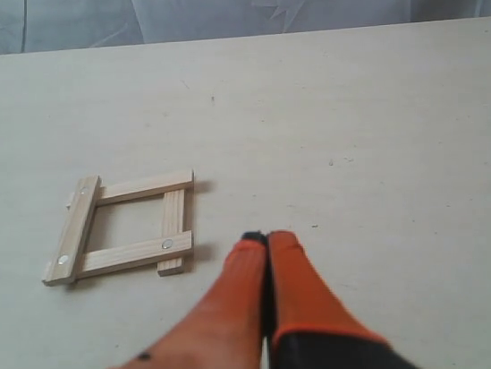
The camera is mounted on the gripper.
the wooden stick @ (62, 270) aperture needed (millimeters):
22
